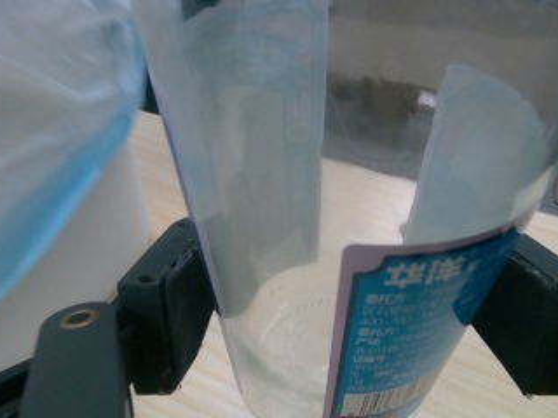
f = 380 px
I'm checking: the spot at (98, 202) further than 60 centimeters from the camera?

Nope.

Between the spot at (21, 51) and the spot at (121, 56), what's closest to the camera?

The spot at (21, 51).

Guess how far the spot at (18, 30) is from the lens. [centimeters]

14.5 centimeters.

